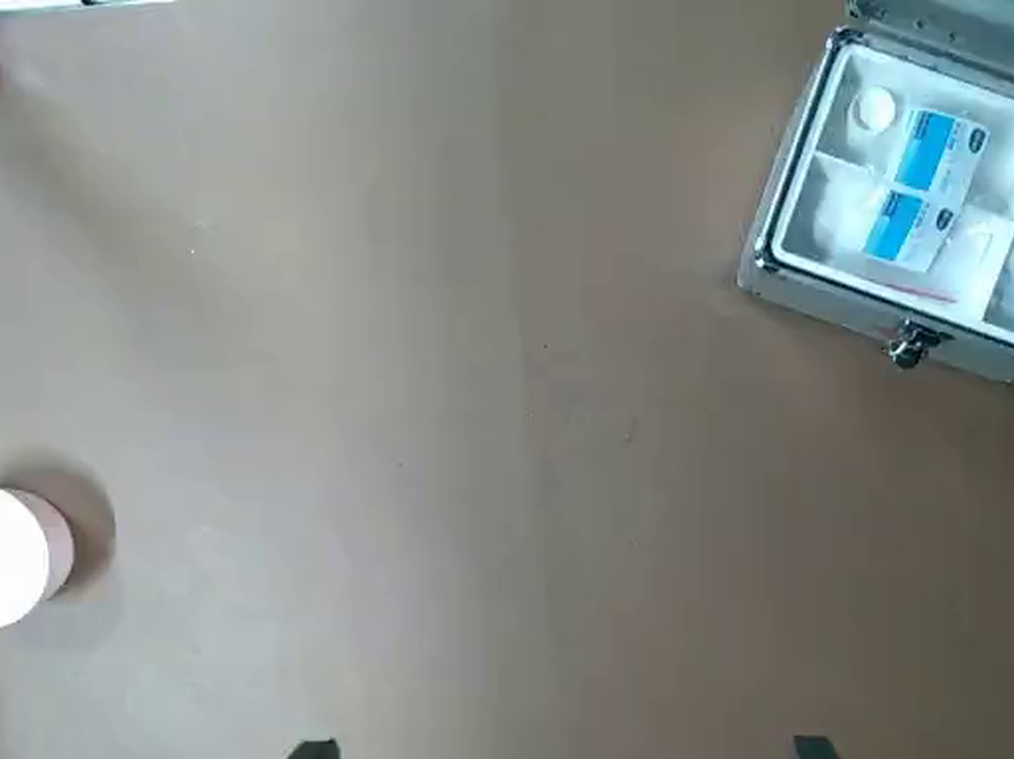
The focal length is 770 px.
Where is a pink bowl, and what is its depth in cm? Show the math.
Pixel: (14, 558)
Edges: (27, 493), (27, 613)
Size in pixels = 613 - 493 = 120 px
Real size ~ 9.9 cm
Distance from the camera = focal length * real size / size in pixels = 770 * 9.9 / 120 = 63.5 cm
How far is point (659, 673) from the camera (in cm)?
64.1
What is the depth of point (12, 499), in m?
0.62
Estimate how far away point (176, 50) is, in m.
0.61
